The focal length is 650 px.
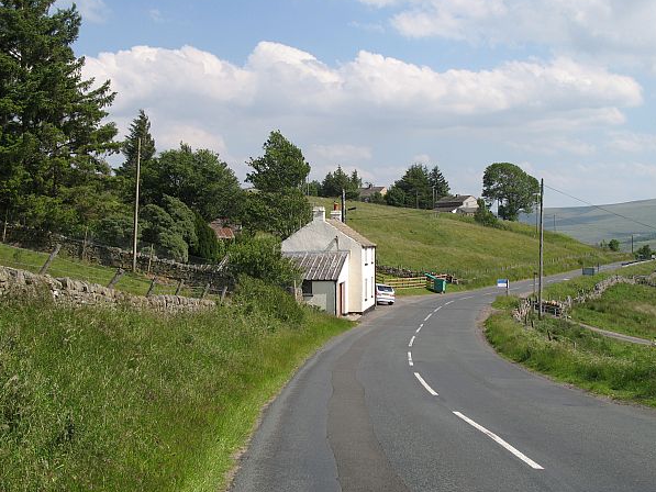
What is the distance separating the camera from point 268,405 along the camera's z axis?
558 inches

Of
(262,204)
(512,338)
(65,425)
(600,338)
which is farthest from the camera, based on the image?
(262,204)

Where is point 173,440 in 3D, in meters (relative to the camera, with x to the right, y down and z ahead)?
(-2.09, 2.63, 8.82)

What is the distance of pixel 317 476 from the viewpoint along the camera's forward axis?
26.9ft

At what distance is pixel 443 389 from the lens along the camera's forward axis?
670 inches

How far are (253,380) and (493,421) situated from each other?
253 inches

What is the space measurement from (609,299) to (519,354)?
5083 cm

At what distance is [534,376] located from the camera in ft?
66.3

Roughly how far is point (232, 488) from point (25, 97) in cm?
2995

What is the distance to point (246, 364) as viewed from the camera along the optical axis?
17.6 m

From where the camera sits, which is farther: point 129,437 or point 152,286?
point 152,286

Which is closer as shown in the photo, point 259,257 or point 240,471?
point 240,471

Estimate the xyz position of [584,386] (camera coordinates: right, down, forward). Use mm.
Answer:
(6716, 3676, 17083)

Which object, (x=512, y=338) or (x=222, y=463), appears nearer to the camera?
(x=222, y=463)

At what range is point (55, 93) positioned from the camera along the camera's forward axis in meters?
33.5

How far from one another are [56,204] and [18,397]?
88.1ft

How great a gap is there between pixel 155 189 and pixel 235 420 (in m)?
56.7

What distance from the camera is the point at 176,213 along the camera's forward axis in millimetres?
50431

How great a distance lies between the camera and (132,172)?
6997cm

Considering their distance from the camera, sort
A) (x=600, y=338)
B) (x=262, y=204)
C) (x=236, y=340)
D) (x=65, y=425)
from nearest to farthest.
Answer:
(x=65, y=425), (x=236, y=340), (x=600, y=338), (x=262, y=204)

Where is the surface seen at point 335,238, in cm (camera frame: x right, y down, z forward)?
(56, -52, 4756)

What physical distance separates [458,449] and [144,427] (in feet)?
14.5

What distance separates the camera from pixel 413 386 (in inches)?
701
